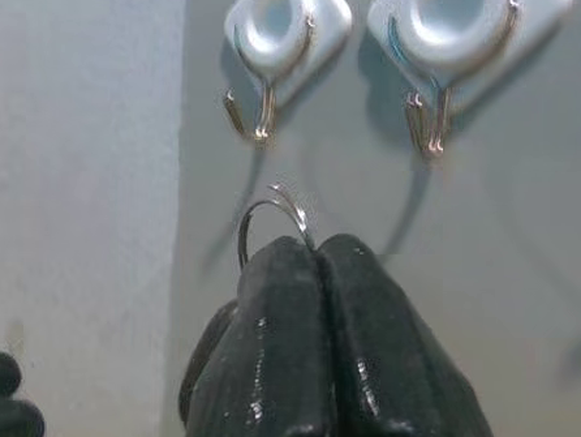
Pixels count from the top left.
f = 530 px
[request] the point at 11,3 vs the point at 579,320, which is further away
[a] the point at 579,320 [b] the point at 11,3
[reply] [b]
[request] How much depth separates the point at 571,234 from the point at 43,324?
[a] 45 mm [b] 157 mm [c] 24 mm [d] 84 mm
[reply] [b]
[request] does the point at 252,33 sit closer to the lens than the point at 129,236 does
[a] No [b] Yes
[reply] [b]
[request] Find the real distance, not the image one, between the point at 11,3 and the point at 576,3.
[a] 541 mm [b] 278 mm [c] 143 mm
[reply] [b]
